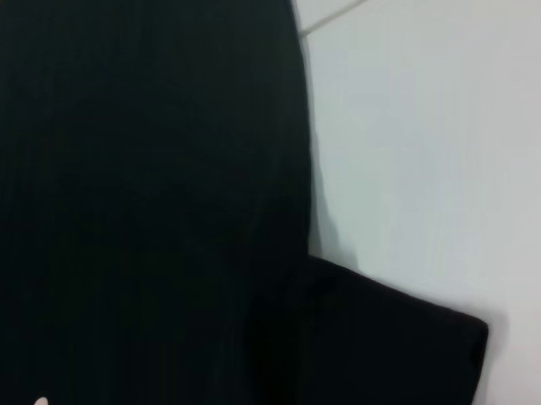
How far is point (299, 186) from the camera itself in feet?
0.965

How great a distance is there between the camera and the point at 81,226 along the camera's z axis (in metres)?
0.381

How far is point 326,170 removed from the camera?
0.291 meters

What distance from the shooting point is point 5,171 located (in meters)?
0.466

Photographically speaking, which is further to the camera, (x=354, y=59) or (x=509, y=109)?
(x=354, y=59)

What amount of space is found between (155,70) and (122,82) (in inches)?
1.23

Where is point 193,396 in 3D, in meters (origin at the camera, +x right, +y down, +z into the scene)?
(-0.034, 0.085, 0.272)

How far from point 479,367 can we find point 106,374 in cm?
18.3

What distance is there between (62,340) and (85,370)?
0.106 feet

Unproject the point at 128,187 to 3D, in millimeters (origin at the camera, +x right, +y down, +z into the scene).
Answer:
(-86, -9, 371)

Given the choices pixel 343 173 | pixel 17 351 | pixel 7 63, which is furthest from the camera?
pixel 7 63

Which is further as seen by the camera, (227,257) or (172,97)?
(172,97)

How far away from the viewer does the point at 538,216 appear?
8.90 inches

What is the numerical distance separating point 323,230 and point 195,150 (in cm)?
10.7

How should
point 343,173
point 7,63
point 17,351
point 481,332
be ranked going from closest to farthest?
1. point 481,332
2. point 343,173
3. point 17,351
4. point 7,63

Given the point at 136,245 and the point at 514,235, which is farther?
the point at 136,245

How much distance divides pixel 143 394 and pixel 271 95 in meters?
0.166

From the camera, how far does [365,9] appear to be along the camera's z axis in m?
0.325

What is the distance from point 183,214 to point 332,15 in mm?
136

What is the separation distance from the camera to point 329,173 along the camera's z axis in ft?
0.948

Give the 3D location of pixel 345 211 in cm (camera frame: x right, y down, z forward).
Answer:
(3.3, 0.4, 27.4)

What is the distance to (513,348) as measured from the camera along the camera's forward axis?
211 millimetres

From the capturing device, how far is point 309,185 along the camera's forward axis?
292 mm
